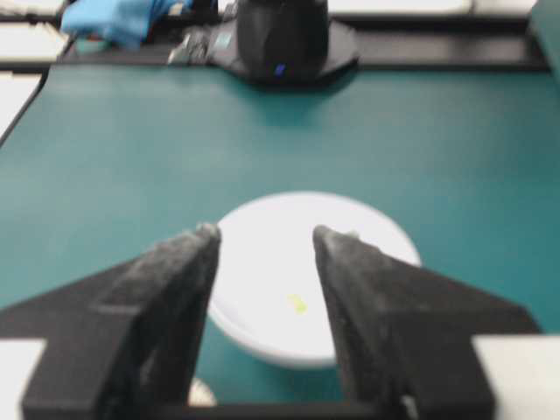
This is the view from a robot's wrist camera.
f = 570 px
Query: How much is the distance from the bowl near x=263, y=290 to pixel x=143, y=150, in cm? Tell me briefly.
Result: Just about 25.8 centimeters.
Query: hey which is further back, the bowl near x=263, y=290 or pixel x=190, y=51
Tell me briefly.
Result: Farther: pixel x=190, y=51
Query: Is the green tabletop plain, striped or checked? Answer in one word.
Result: Plain
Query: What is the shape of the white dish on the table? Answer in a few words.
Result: Round
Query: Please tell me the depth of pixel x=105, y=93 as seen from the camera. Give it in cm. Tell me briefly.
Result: The camera is 70.6 centimeters from pixel x=105, y=93.
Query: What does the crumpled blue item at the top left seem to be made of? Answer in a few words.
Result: Fabric or cloth
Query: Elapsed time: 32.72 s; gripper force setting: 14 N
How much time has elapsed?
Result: The elapsed time is 32.72 s.
